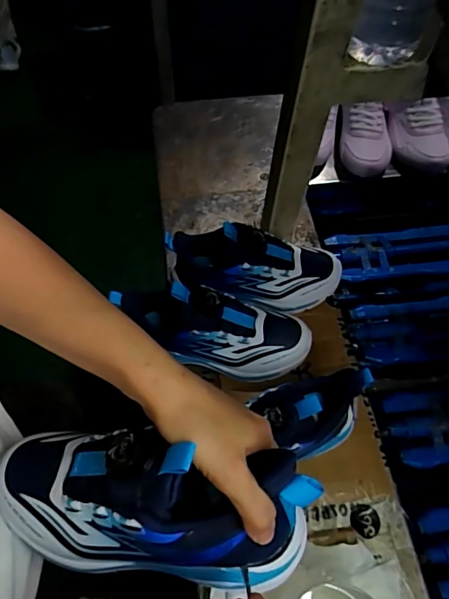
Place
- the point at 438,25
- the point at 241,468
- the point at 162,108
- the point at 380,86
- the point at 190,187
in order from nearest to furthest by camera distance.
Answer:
the point at 241,468
the point at 438,25
the point at 380,86
the point at 190,187
the point at 162,108

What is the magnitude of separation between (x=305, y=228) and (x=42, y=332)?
1.714 feet

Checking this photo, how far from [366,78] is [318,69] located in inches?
2.15

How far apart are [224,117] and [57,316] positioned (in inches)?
26.40

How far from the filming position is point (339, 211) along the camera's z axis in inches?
32.06

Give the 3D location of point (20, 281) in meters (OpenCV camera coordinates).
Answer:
(-0.119, -0.011, 0.260)

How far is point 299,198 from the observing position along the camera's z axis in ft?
1.84

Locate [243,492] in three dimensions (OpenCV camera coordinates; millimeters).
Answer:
(10, 108, 255)

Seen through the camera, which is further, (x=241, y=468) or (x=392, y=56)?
(x=392, y=56)

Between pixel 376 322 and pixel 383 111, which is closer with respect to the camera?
pixel 376 322

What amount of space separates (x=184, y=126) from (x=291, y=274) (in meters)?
0.41

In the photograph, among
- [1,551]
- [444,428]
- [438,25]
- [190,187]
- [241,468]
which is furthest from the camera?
[190,187]

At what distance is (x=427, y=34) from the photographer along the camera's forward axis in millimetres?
403

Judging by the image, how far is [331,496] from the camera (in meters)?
0.51

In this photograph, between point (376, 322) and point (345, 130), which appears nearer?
point (376, 322)

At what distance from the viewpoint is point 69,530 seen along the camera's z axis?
29.8 centimetres

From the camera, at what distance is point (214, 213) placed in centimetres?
72.7

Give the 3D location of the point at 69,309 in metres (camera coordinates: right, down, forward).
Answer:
(-0.092, 0.006, 0.264)

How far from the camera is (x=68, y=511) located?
29.5 cm

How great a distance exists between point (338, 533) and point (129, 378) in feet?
1.18

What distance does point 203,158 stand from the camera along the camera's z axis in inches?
31.02

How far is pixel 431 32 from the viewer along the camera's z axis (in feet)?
1.31

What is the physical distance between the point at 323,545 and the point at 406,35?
1.673ft
